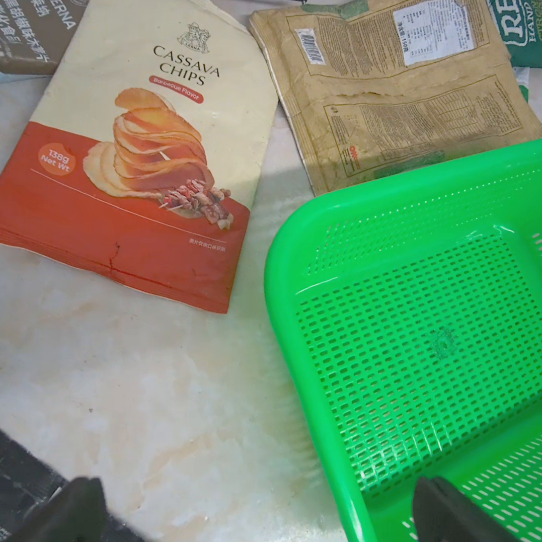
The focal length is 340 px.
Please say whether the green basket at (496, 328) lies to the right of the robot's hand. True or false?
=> true
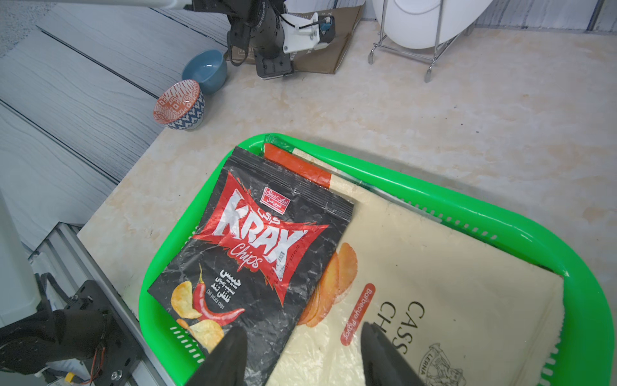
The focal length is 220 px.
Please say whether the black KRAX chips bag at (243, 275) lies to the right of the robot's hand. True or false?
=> false
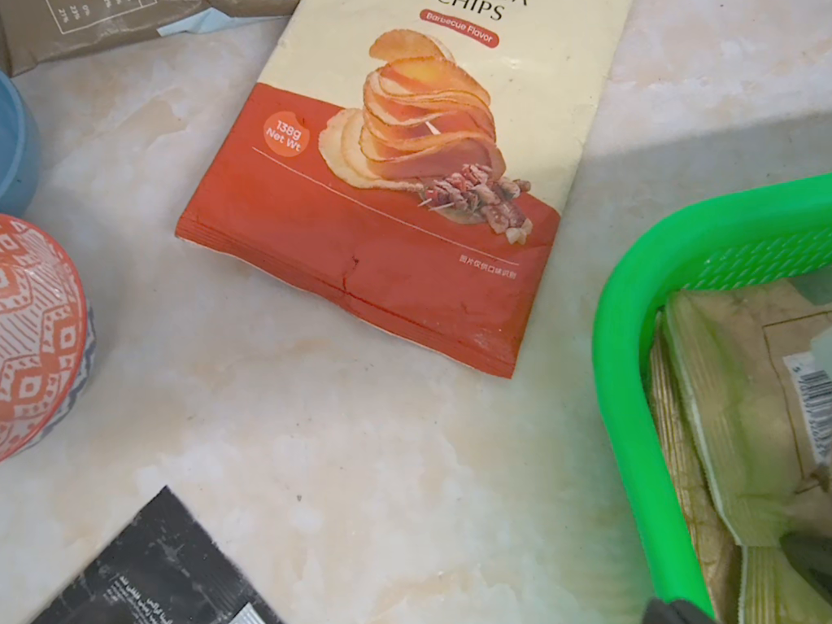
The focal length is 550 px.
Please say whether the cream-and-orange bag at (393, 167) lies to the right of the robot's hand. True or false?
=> true
